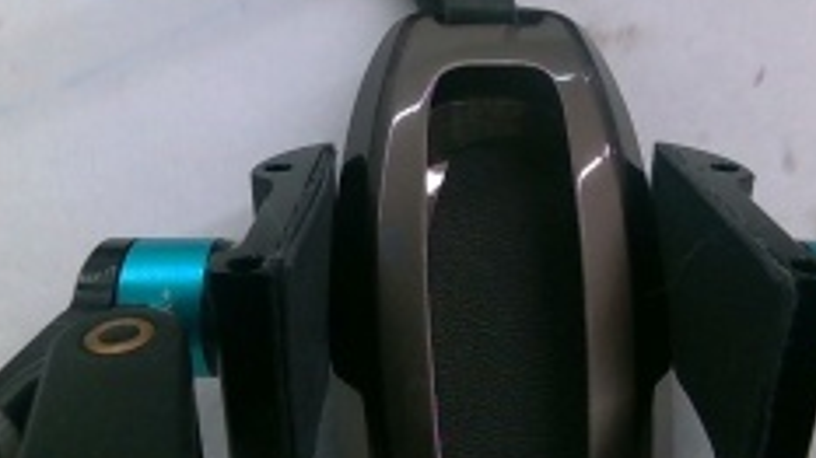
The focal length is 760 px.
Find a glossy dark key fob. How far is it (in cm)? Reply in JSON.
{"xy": [499, 305], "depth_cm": 9.2}
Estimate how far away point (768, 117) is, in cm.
12.6
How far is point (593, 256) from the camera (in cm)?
9.2
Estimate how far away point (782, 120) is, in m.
0.125
